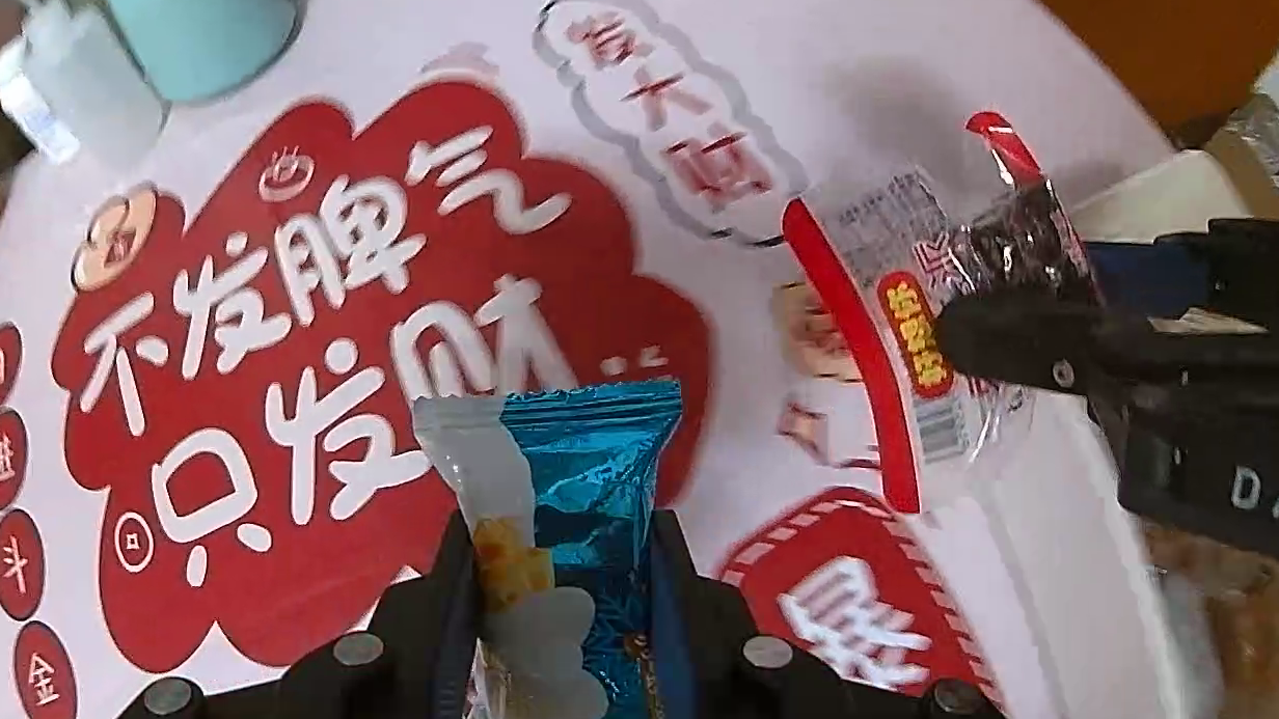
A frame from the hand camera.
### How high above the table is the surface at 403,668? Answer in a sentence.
It's 6.6 in up.

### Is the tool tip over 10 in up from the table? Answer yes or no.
No.

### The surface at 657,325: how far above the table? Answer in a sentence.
Its height is 0.0 in.

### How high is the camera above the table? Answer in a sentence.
It's 10.0 in up.

